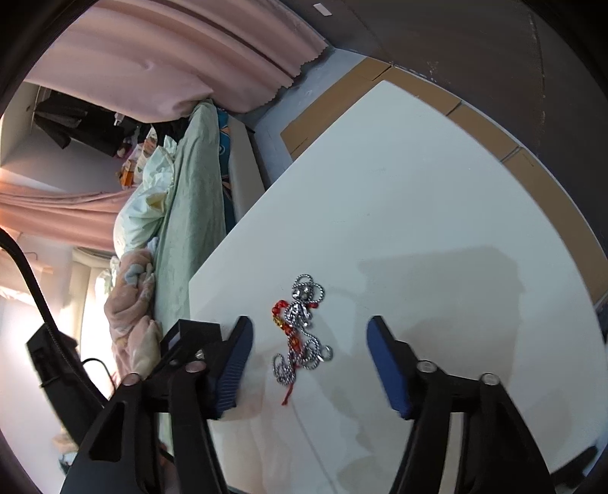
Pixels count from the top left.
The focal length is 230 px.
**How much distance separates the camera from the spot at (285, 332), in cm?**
20.2 cm

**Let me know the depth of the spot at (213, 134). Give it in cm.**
86.3 cm

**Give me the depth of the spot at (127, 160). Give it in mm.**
1334 mm

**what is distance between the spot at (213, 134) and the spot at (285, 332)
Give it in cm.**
98.9 cm

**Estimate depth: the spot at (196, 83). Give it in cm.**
95.2 cm

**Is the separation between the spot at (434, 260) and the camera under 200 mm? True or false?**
true

